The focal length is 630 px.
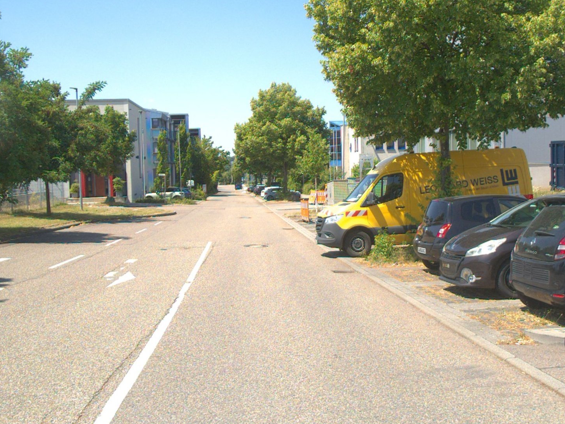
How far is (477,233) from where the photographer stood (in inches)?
395

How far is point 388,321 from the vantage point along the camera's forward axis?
8.18 m

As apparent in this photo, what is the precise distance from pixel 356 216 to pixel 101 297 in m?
7.91

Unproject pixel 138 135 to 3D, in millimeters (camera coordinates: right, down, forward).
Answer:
(-15582, -7860, 68478)

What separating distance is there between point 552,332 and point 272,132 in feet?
184

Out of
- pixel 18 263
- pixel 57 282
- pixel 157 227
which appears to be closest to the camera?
pixel 57 282

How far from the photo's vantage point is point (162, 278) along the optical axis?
42.8 feet

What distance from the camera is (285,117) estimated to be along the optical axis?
220 feet

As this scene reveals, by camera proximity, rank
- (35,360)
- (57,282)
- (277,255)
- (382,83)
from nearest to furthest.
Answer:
(35,360) < (57,282) < (382,83) < (277,255)

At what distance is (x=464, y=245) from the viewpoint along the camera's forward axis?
999 cm

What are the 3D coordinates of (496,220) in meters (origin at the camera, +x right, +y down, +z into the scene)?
(3.63, 0.14, 10.68)

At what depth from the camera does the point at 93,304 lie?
10025 millimetres

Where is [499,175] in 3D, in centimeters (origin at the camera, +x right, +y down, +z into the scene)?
(580, -92, 1677)

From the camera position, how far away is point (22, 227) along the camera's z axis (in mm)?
28092

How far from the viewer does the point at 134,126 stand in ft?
214

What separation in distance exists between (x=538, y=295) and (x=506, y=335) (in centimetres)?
126

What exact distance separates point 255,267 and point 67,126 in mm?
23675

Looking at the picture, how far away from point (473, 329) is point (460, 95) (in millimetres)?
7561

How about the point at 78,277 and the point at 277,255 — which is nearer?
the point at 78,277

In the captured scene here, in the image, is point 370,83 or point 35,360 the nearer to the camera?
point 35,360

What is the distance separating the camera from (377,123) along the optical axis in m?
14.1

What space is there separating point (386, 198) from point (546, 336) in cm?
1007

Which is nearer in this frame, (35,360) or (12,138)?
(35,360)
